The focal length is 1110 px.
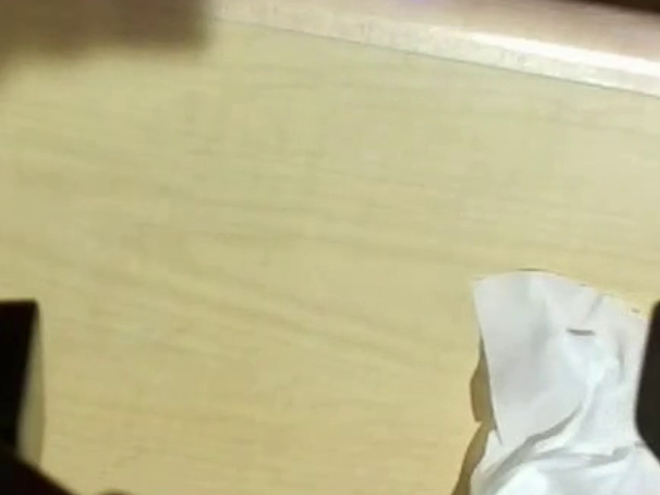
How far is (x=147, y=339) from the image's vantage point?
1.570ft

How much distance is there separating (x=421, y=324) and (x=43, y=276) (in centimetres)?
16.1

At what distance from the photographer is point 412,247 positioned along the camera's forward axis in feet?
1.51

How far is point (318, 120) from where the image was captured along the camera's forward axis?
1.447 feet

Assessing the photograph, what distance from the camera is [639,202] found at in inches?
17.90

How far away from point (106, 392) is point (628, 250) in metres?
0.23

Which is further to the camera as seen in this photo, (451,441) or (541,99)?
(451,441)

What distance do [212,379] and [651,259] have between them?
0.18m

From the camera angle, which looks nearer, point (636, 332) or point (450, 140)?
point (450, 140)

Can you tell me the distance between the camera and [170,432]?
49.7cm

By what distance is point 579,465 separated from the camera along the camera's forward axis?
1.636ft

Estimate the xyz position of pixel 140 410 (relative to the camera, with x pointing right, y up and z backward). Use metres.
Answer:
(-0.085, -0.074, -0.492)

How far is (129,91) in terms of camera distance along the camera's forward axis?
1.428ft

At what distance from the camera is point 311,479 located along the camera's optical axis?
1.662 feet

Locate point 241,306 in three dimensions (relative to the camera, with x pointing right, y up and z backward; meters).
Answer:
(-0.038, -0.025, -0.472)

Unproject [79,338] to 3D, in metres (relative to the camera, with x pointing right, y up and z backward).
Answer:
(-0.110, -0.040, -0.478)

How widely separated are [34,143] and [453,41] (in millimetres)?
170

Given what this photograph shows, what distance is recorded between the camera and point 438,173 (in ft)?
1.48

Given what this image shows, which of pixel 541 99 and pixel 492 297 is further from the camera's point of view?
pixel 492 297

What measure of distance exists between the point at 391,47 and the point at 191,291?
0.428ft

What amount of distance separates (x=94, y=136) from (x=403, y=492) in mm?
210
